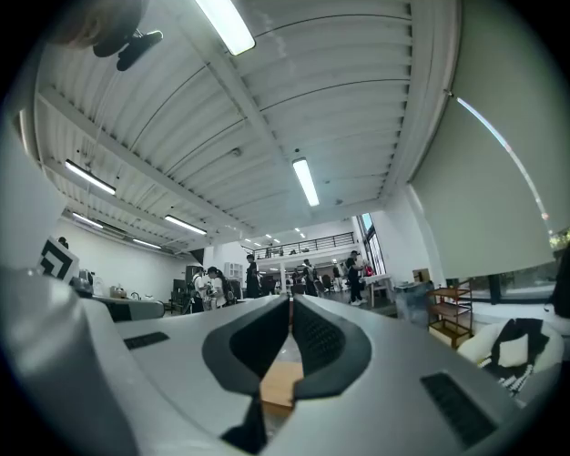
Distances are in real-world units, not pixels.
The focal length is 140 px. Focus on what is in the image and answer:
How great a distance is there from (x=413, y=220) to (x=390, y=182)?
88.8cm

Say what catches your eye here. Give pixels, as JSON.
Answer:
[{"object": "tabletop", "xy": [287, 349]}]

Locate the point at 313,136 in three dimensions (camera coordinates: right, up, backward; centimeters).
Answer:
(37.1, 122.1, -160.8)

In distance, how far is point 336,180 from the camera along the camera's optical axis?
245.9cm

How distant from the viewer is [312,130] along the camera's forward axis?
1536 millimetres

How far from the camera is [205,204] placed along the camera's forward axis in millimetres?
2677

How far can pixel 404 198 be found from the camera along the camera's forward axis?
6.547ft

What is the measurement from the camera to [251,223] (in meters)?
3.896

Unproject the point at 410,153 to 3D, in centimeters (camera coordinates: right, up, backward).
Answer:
(187.3, 113.6, -147.4)

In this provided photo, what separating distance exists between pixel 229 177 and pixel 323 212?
95.95 inches

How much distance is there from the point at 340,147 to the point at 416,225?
71.27 inches

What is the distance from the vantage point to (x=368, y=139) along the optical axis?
161.0 cm

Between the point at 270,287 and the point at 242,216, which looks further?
the point at 270,287

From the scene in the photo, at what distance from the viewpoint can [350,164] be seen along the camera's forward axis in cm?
207.2

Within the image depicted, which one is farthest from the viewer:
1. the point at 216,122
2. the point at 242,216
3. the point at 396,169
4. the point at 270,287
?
the point at 270,287

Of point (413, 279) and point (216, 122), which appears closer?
point (216, 122)

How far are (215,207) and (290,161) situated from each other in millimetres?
1979

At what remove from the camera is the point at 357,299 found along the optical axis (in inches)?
131.27
